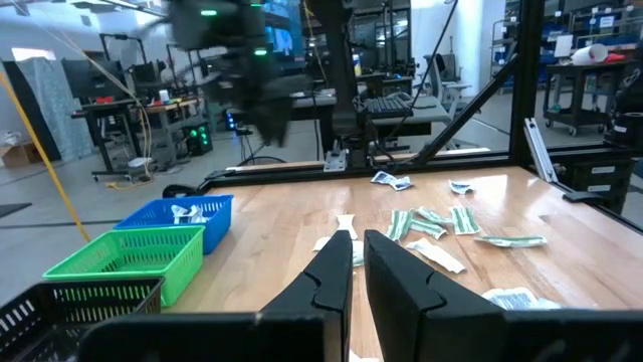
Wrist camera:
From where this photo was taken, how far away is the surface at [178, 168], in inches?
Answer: 142.1 inches.
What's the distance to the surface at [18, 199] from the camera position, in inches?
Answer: 128.4 inches.
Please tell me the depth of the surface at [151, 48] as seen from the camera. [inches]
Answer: 145.3 inches.
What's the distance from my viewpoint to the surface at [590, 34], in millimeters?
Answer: 3390 millimeters.
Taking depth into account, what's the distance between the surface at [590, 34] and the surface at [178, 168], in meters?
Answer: 4.648 meters.
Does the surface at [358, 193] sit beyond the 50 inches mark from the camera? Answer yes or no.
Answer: No.
